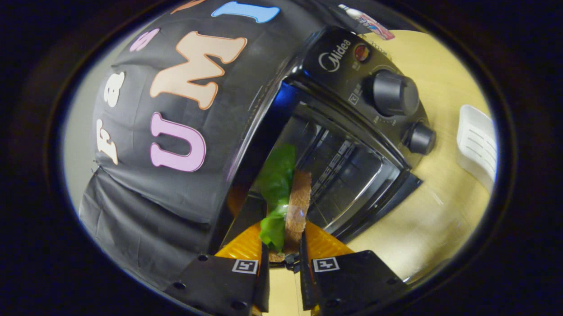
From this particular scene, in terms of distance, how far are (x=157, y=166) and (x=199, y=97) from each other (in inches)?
18.37

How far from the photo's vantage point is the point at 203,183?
0.67 metres

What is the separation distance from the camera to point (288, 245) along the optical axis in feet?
0.31

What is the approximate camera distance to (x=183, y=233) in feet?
2.15

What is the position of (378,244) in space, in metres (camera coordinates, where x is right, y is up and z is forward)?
(0.139, -0.142, 0.142)

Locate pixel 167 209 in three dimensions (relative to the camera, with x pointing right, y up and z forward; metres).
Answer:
(-0.741, -0.371, 0.688)

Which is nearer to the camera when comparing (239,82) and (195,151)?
(239,82)

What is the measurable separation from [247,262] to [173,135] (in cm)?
65.1

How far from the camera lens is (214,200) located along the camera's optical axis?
72.2 centimetres

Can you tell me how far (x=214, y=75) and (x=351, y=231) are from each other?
62.8 centimetres

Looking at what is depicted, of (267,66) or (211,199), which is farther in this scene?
(211,199)

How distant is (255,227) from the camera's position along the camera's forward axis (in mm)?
110

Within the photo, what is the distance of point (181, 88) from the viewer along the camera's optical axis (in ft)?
1.31

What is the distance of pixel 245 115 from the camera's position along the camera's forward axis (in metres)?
0.54

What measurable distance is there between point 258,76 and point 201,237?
1025mm

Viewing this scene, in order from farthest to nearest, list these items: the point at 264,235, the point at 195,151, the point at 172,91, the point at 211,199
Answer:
1. the point at 211,199
2. the point at 195,151
3. the point at 172,91
4. the point at 264,235

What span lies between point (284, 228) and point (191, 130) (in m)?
0.59

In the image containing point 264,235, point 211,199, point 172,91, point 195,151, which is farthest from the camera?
point 211,199

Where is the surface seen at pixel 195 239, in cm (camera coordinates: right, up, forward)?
(-54.3, -57.5, 66.6)

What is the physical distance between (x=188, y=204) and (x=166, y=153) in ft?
1.23

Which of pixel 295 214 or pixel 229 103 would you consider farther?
pixel 229 103

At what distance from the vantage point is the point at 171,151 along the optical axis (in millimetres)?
544

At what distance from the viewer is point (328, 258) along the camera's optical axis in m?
0.06
